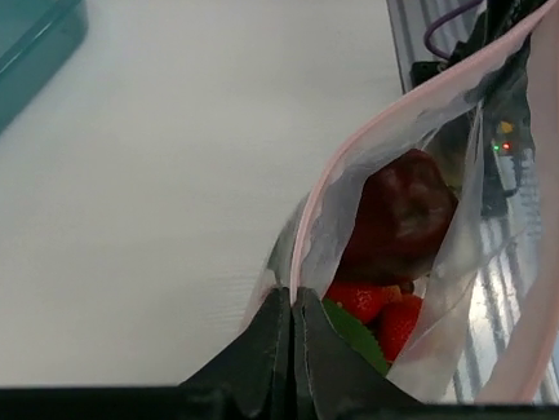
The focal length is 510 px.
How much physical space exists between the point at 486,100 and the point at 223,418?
0.165m

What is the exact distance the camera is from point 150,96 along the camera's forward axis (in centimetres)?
55.0

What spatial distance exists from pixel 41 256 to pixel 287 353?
1.387 feet

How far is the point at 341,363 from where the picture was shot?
88 mm

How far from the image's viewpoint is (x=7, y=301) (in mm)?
436

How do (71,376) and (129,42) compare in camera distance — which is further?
(129,42)

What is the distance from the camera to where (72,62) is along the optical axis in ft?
1.856

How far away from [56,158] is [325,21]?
34.8 cm

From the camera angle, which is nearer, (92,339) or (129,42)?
(92,339)

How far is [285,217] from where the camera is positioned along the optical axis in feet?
1.609

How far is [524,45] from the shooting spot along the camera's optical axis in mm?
158

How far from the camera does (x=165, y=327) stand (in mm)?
433

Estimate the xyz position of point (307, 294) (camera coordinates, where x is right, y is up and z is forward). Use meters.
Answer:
(0.008, -0.023, 0.135)

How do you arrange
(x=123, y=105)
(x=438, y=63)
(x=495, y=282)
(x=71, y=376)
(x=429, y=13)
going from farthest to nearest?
1. (x=429, y=13)
2. (x=438, y=63)
3. (x=123, y=105)
4. (x=495, y=282)
5. (x=71, y=376)

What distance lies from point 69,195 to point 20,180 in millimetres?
52

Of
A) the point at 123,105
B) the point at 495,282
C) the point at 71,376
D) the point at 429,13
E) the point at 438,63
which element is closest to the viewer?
the point at 71,376

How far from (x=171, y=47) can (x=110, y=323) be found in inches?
12.64

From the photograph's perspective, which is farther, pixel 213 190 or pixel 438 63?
pixel 438 63

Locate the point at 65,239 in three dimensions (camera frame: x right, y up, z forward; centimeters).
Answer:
(-19.8, -2.8, 46.7)

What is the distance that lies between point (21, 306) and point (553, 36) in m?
0.439

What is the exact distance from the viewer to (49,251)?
1.510 feet

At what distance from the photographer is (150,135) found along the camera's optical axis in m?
0.526

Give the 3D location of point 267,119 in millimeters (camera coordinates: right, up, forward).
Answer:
(-12, 96, 544)
